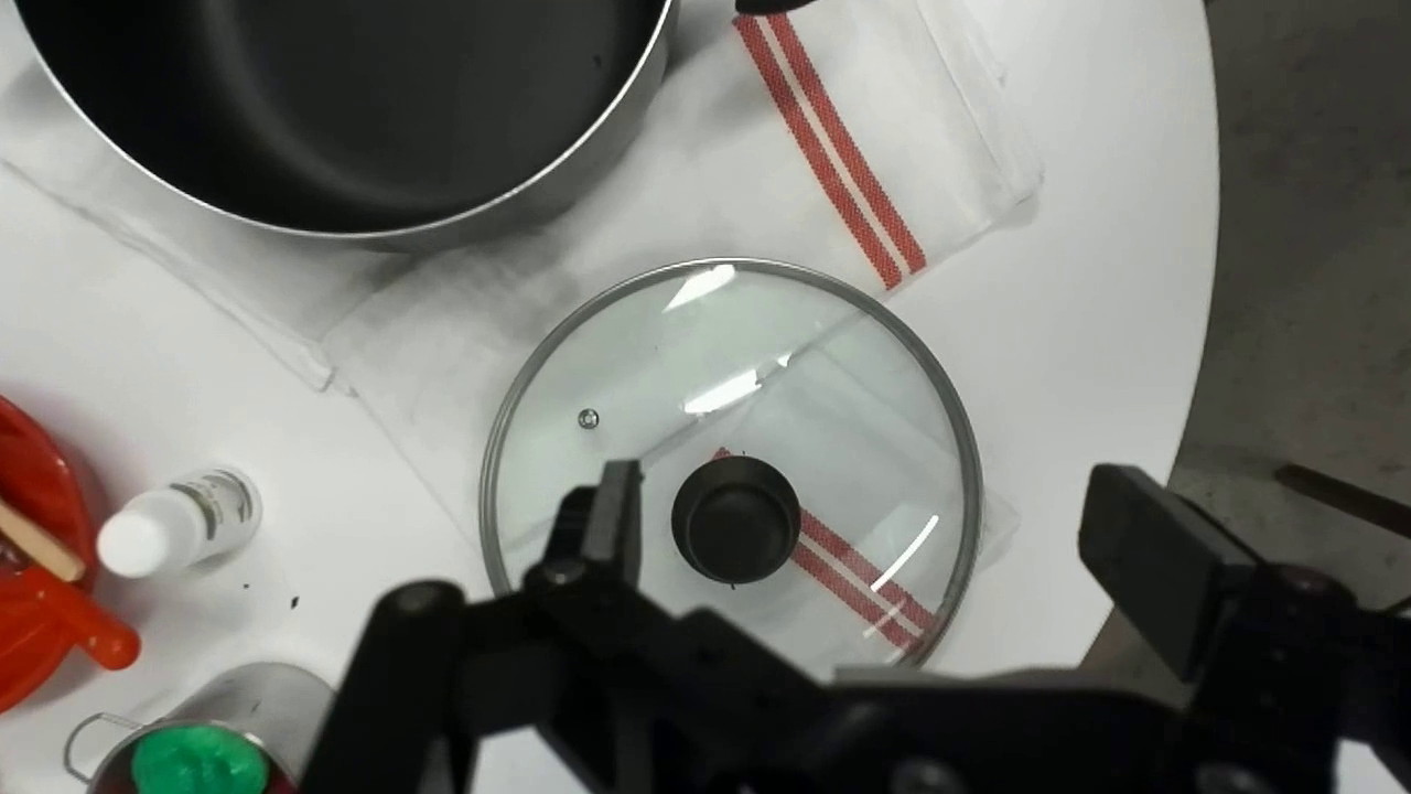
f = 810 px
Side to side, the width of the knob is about 6.0 cm.
